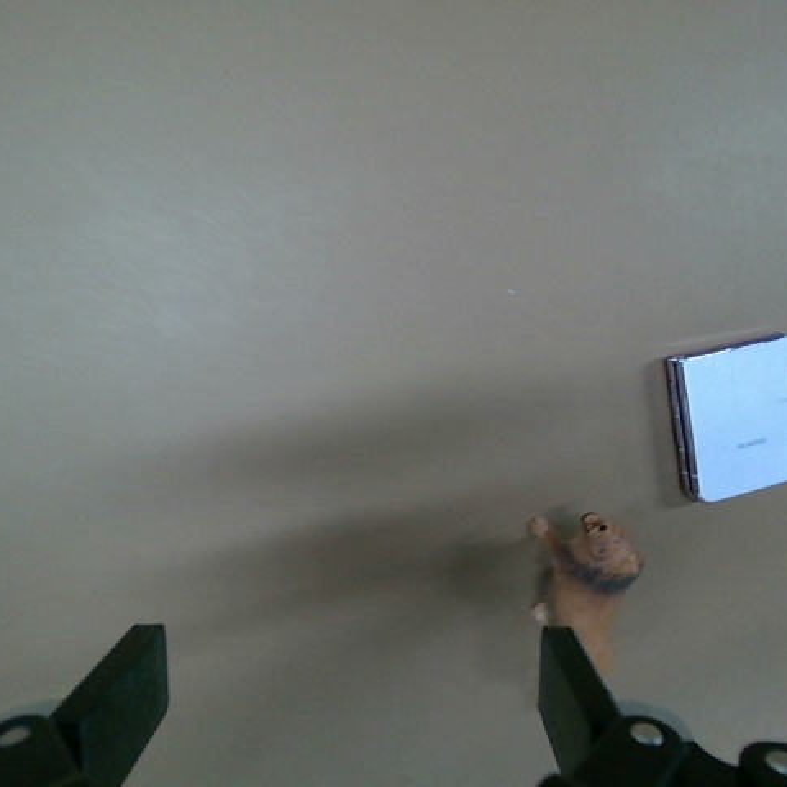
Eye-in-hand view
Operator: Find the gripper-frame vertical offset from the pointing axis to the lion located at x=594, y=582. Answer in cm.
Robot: You'd move 3.6 centimeters down.
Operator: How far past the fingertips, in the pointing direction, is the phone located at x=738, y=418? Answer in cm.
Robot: 19.7 centimeters from the fingertips.
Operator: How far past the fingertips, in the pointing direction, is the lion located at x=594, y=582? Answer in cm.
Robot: 13.4 centimeters from the fingertips.
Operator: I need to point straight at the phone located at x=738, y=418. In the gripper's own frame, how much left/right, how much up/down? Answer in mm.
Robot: It's 204 millimeters right and 35 millimeters up.
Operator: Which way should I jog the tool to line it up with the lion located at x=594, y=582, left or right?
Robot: Right, judging by the image.
